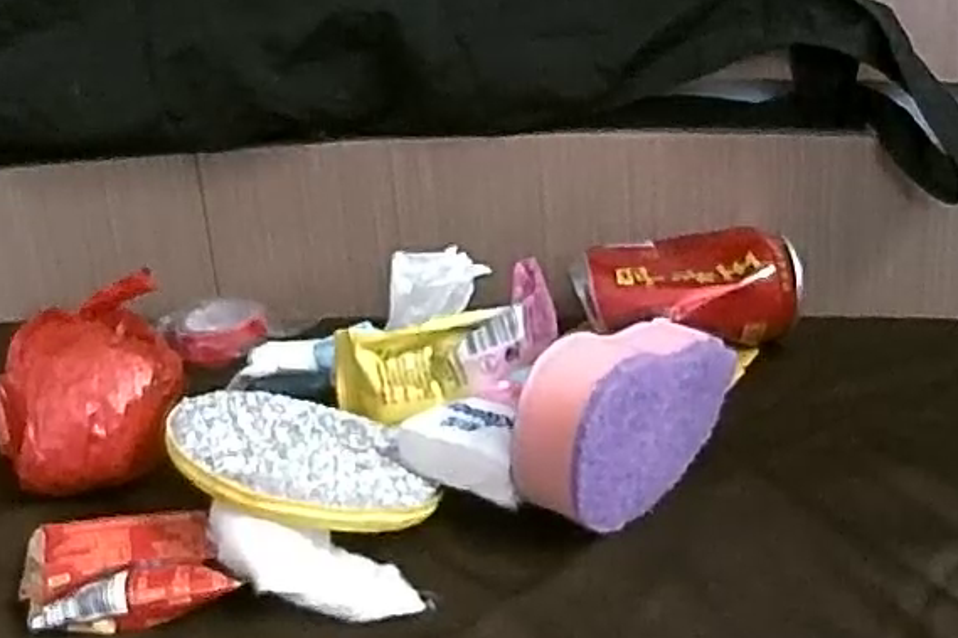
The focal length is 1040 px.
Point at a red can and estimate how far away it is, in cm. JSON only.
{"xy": [687, 283], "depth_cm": 47.9}
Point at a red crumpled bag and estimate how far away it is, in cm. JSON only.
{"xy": [81, 398], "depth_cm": 38.8}
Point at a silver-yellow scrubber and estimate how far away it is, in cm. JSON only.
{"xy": [300, 462], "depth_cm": 35.4}
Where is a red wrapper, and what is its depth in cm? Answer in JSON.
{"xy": [127, 571], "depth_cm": 33.5}
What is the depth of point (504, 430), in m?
0.37
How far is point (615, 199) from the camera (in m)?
0.54
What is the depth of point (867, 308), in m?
0.54
